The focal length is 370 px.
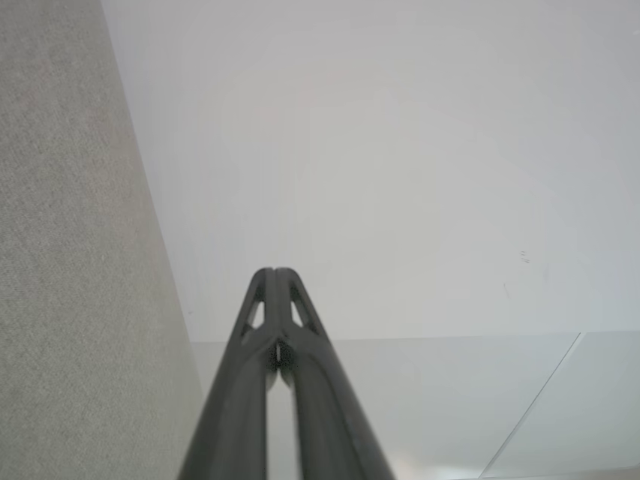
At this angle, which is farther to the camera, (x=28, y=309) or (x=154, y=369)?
(x=154, y=369)

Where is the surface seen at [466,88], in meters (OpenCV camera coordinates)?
(0.178, -0.187, 0.460)

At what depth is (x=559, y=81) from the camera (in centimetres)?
45.4

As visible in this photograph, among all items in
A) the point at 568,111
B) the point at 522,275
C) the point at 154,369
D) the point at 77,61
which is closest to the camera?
the point at 77,61

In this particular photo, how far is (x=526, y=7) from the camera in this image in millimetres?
405

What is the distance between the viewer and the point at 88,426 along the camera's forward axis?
223 mm

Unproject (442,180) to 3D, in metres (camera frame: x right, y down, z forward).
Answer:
(0.174, -0.087, 0.547)

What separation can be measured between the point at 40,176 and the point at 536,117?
53.7 cm

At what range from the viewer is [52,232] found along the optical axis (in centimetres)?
18.9

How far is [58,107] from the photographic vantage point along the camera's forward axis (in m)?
0.195

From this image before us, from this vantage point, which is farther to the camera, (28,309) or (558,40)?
(558,40)

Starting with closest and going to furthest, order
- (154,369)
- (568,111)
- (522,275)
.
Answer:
(154,369) → (568,111) → (522,275)

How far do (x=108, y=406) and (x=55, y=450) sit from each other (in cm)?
5.6

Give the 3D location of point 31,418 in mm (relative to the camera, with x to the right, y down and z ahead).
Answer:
(-149, 94, 173)

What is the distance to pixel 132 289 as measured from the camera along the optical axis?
28.6cm

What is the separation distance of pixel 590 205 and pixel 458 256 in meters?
0.198

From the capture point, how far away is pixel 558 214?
584mm

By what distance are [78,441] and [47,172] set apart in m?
0.166

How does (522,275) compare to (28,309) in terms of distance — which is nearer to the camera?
(28,309)

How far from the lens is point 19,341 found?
16.4 cm

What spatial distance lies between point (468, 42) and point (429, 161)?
0.157m

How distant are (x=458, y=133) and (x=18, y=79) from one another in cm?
47.9

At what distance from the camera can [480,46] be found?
42.9cm
